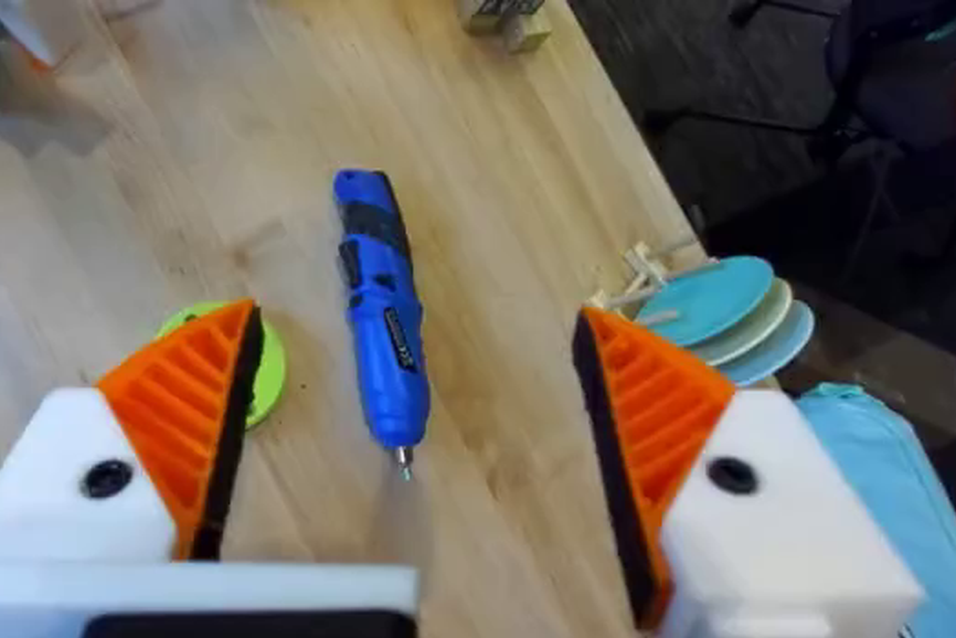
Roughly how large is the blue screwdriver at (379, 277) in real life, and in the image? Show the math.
Real size ≈ 20.5 cm
Endpoints: (365, 170), (403, 449)
Size in pixels = √((403 - 365)² + (449 - 170)²) = 282 px
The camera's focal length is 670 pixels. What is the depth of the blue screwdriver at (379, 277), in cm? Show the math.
Depth = focal length × real size / size in pixels = 670 × 20.5 / 282 = 48.7 cm
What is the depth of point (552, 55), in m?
0.631
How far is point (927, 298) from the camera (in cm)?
193.9
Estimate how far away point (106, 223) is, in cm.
45.5
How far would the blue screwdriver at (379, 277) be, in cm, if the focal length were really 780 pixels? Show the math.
Depth = focal length × real size / size in pixels = 780 × 20.5 / 282 = 56.7 cm
